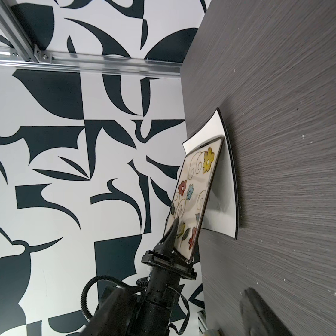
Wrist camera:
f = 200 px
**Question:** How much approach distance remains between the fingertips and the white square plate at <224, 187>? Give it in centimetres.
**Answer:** 27.1

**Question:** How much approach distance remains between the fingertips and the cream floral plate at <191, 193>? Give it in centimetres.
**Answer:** 30.7

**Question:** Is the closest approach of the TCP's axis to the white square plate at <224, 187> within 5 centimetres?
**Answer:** no

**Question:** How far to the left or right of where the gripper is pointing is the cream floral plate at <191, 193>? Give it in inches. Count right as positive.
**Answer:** 0.6

